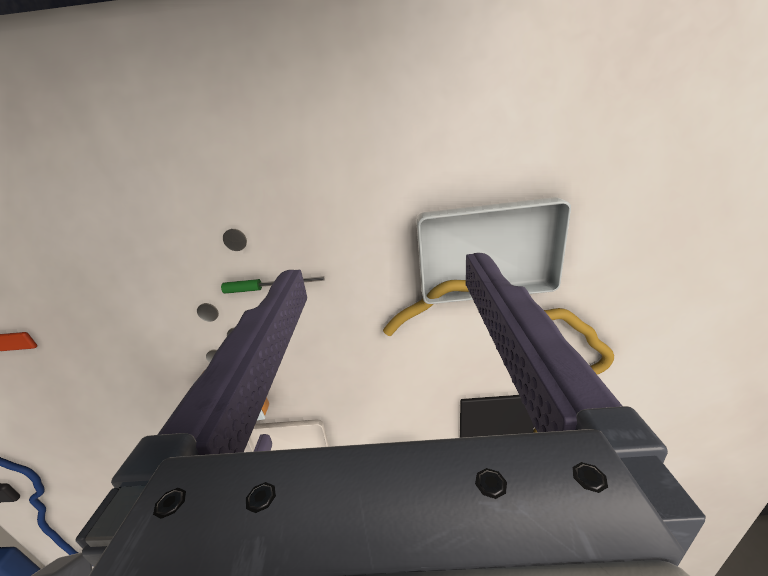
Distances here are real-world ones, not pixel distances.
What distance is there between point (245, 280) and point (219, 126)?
0.190 m

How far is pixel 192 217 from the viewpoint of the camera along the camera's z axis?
0.423 meters

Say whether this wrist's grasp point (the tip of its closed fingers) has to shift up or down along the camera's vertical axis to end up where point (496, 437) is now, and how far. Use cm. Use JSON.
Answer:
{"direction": "down", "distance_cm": 3.2}

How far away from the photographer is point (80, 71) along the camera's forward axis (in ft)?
1.153

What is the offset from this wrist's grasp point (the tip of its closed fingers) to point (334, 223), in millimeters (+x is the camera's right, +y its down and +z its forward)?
(-63, -77, 259)

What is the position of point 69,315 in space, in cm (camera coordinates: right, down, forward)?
(-46.1, 4.0, 49.0)

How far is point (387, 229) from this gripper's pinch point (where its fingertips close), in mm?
272

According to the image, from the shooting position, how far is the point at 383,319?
49.4 centimetres

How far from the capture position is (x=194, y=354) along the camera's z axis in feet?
1.716

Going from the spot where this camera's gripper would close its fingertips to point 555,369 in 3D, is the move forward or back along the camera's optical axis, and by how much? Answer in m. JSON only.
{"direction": "back", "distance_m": 0.082}

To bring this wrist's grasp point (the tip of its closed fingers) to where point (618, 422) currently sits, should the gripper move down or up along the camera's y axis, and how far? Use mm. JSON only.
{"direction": "down", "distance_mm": 34}

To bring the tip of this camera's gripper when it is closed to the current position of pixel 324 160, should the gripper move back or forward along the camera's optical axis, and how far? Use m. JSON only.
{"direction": "forward", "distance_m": 0.224}

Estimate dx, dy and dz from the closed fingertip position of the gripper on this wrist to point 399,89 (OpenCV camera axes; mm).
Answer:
(17, -208, 191)

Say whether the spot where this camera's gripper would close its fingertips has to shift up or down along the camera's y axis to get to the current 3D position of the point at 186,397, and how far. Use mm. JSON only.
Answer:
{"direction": "down", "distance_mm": 36}

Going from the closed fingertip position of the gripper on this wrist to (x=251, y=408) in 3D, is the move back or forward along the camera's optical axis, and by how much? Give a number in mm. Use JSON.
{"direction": "back", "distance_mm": 69}

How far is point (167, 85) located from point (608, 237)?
1.812 ft

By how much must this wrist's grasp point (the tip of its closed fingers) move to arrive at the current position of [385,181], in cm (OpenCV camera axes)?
(0.2, -12.3, 23.5)

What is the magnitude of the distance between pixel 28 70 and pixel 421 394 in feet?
2.081

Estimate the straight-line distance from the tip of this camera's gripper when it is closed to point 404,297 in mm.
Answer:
311

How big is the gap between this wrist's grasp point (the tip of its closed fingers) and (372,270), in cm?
29.0
